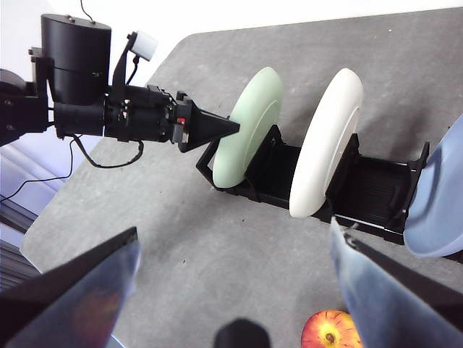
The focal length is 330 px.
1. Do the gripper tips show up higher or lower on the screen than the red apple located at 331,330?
Higher.
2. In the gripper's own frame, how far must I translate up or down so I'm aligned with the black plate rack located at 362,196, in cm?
13.0 cm down.
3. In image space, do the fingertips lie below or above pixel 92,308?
Above.
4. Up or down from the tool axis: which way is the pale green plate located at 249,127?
Down.
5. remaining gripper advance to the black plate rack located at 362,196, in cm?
~31.3 cm.
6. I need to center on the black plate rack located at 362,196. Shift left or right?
Right.
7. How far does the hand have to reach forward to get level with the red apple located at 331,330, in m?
~0.150 m.
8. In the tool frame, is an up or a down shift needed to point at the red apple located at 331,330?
Down.
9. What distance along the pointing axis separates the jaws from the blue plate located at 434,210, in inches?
~9.6 in.
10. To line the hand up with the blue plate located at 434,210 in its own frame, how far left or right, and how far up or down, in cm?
24.3 cm right; 11.7 cm down.
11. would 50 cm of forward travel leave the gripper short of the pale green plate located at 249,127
No.
